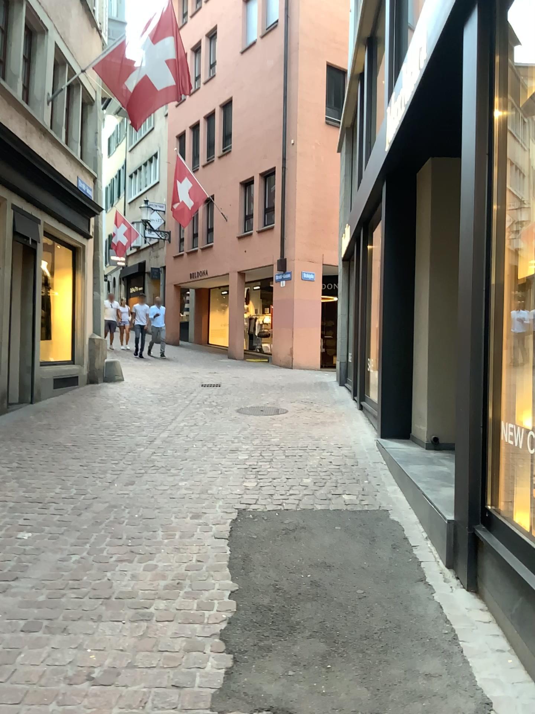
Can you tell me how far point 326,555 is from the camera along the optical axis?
10.4ft

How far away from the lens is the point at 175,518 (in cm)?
372

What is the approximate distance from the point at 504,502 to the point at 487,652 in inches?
27.5

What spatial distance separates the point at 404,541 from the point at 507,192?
1.94 meters

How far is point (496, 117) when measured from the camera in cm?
281

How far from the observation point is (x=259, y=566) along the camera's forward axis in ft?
9.96

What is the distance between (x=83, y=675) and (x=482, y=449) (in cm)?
192

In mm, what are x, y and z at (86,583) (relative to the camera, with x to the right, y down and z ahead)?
(-858, 1113, 2826)

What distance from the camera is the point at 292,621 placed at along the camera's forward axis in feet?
8.09

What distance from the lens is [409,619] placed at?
2488mm

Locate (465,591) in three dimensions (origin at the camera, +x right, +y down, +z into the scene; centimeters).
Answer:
(91, 111, 271)

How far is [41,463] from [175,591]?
2.66 meters

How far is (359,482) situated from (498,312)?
2159mm

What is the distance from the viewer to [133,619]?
249 centimetres

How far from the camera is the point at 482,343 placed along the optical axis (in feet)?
9.20

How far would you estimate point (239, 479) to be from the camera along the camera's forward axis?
4.60 m

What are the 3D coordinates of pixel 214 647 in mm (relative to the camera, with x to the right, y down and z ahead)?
(-200, 1146, 2283)
